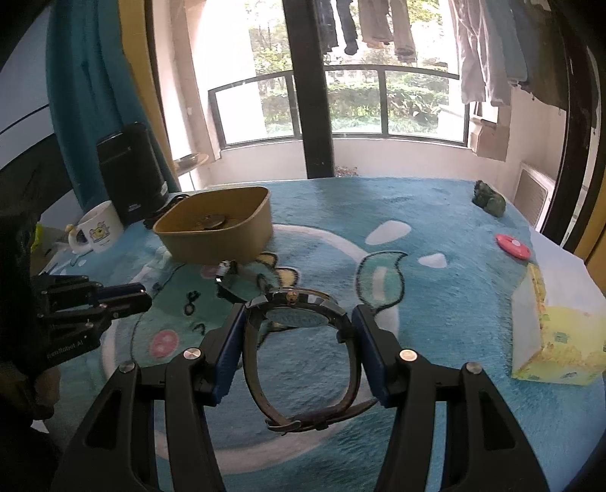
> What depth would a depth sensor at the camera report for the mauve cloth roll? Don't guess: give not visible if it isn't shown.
not visible
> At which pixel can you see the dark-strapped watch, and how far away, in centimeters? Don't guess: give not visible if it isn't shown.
(299,307), 10 cm
